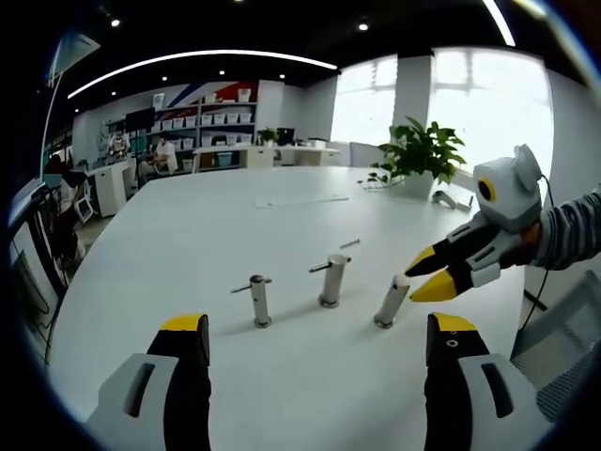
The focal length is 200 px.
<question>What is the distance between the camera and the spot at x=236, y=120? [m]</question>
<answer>roughly 4.17 m</answer>
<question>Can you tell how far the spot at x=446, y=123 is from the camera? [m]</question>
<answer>roughly 1.94 m</answer>
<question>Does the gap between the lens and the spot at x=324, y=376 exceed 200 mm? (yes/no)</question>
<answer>no</answer>
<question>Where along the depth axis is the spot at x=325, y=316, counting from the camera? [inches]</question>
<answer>roughly 8 in</answer>
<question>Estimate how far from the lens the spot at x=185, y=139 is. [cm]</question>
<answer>roughly 378 cm</answer>
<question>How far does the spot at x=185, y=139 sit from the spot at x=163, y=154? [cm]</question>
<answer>roughly 122 cm</answer>
